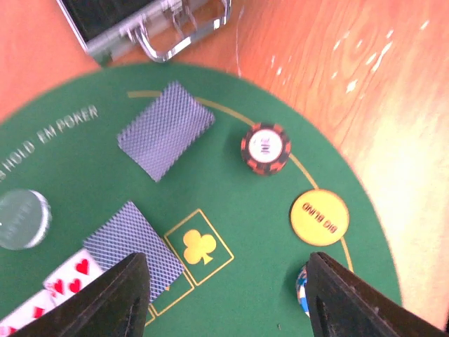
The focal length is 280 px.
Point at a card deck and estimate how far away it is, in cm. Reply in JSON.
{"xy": [172, 123], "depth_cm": 27.4}
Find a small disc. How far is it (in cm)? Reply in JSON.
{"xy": [25, 215], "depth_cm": 27.5}
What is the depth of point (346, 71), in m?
0.268
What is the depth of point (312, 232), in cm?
24.0
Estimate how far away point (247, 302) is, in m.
0.240
